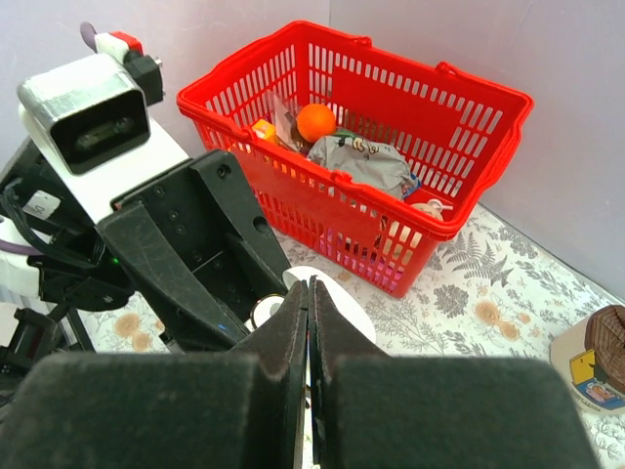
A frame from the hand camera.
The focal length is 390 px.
By how much does the camera's distance to the spot at pixel [515, 128] exceed its distance to the spot at pixel [27, 230]? 0.282 metres
How far into the scene is the spot at pixel [108, 203], counting from the camera? 0.186 metres
what is distance between the spot at pixel [27, 230] and the spot at pixel [108, 203] 0.095 metres
the camera and the spot at pixel [129, 168] more than 0.1 metres apart? Reply YES or NO. YES
Which is farther away in this picture, the spot at pixel [47, 404] or the spot at pixel [597, 366]? the spot at pixel [597, 366]
From the spot at pixel [47, 404], how far is the spot at pixel [597, 366]? 0.588 metres
How far is the spot at pixel [343, 331] located from the spot at pixel [129, 168]? 0.153 metres
please estimate depth for the spot at pixel [343, 331] 0.092 metres
